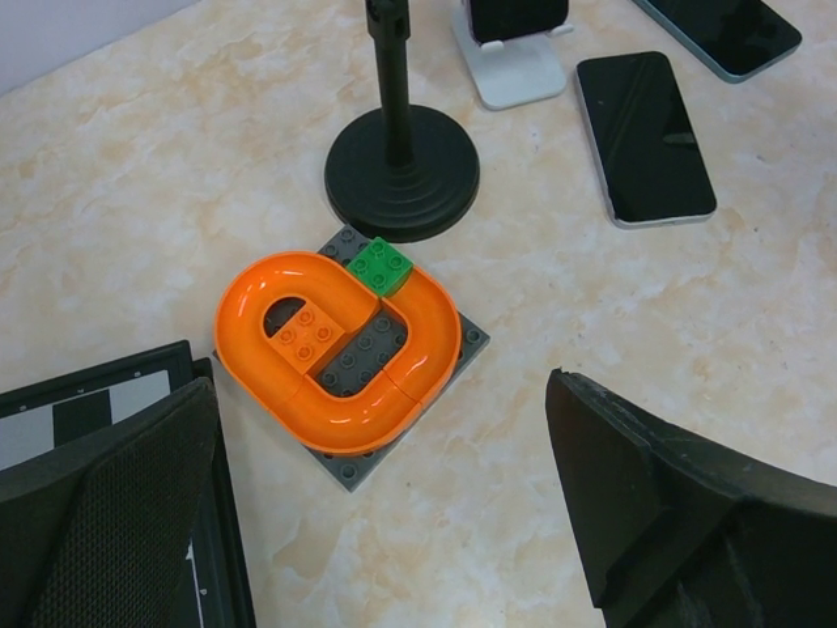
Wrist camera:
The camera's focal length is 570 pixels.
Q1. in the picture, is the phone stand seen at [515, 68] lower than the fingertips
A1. no

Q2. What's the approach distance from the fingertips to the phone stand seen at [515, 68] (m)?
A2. 0.347 meters

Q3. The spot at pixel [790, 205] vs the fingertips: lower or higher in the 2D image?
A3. higher

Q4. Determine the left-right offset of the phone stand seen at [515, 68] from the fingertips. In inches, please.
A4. 3.9 inches to the right

